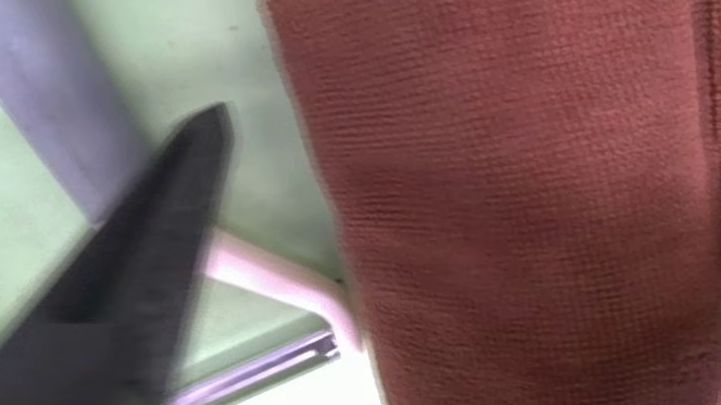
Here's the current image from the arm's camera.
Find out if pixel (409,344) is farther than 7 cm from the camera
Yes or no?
yes
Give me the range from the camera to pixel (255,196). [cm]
about 15.4 cm
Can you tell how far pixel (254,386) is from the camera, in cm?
about 16.8 cm
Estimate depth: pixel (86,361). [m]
about 0.074 m
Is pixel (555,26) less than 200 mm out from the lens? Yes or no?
yes
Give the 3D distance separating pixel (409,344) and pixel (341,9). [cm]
about 6.0 cm
